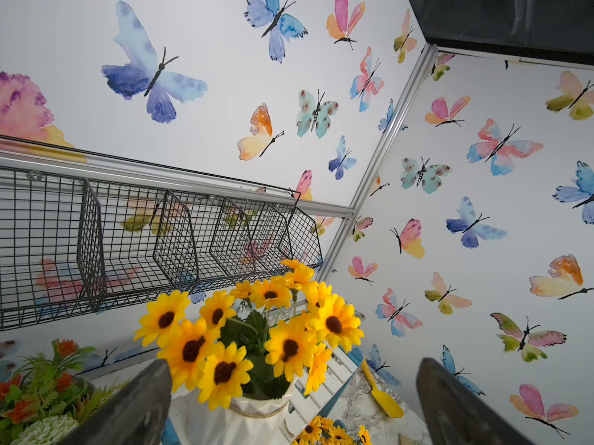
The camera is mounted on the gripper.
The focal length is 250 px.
the point at [522, 251] distance to camera: 668 mm.
farther item, the point at [81, 284] vs the point at [512, 377]: The point at [512, 377].
depth at the point at [333, 49]: 567 mm.
range the point at [333, 49] to the point at [415, 398]: 989 mm.
true distance the point at [316, 380] to the point at [522, 251]: 740 mm.
greater camera distance (the point at [316, 380], the point at [45, 28]): The point at [45, 28].
